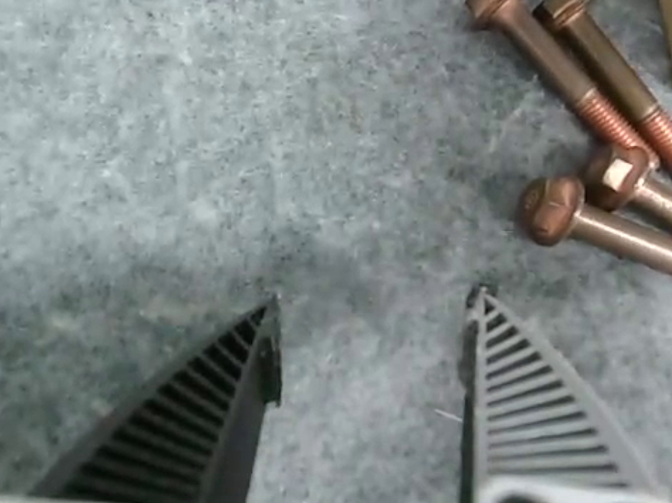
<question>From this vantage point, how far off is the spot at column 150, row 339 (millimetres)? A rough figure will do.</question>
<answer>149 mm</answer>
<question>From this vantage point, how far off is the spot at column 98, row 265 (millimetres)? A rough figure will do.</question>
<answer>151 mm</answer>
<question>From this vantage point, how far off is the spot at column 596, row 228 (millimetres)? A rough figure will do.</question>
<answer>175 mm</answer>
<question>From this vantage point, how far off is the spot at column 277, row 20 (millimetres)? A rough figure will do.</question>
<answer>185 mm</answer>
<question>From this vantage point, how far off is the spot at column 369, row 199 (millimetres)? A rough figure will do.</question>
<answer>173 mm</answer>
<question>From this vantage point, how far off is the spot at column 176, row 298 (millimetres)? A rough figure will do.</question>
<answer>153 mm</answer>
